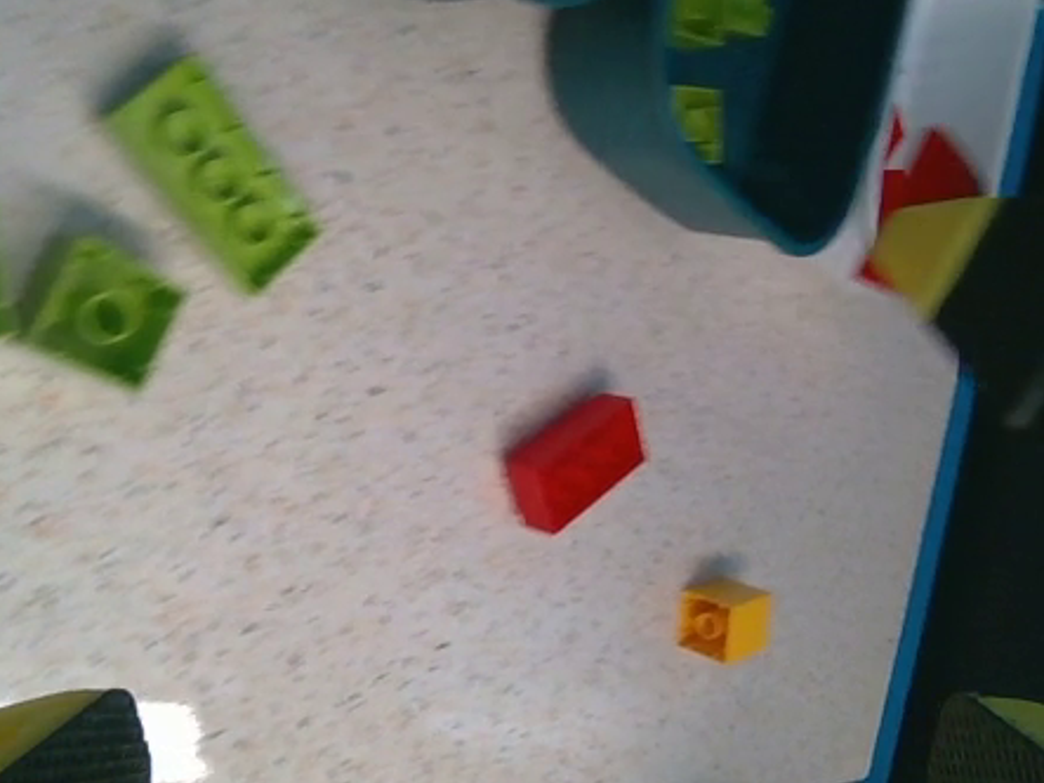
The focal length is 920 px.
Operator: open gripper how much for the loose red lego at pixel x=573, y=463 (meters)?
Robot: It measures about 0.036 m.
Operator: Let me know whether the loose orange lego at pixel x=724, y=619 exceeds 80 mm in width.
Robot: No.
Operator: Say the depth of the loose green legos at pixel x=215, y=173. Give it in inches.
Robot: I'd say 10.4 in.
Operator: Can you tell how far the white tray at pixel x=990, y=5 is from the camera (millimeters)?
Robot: Roughly 556 mm.
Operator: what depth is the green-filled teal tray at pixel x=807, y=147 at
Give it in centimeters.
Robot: It's roughly 43.2 cm from the lens.
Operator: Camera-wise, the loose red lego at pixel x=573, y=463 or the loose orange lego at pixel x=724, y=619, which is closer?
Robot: The loose red lego sits closer.
